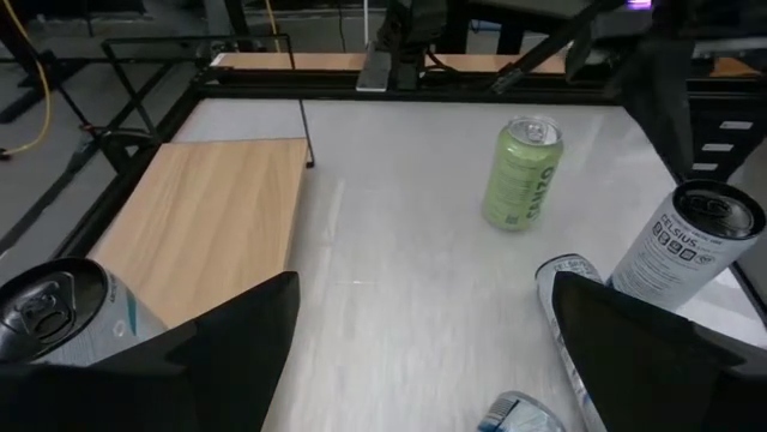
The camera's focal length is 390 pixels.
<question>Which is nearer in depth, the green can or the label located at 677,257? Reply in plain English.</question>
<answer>The label, by the look of it.</answer>
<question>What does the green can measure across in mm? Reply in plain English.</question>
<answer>I'd say 60 mm.</answer>
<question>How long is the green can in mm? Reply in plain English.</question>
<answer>About 126 mm.</answer>
